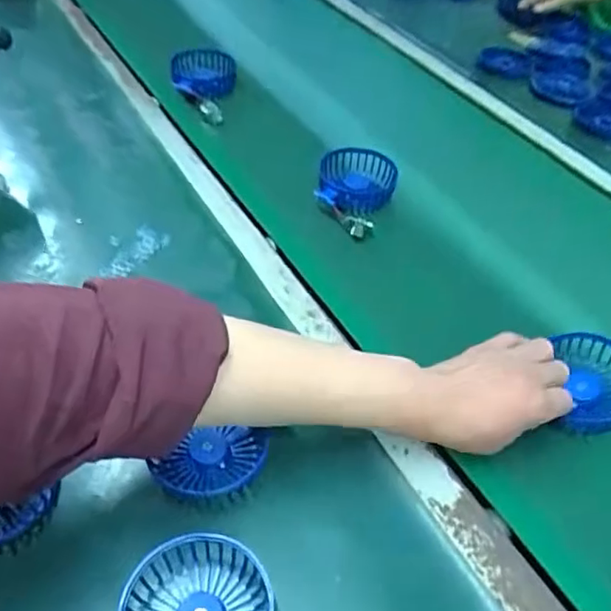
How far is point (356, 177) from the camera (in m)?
0.64
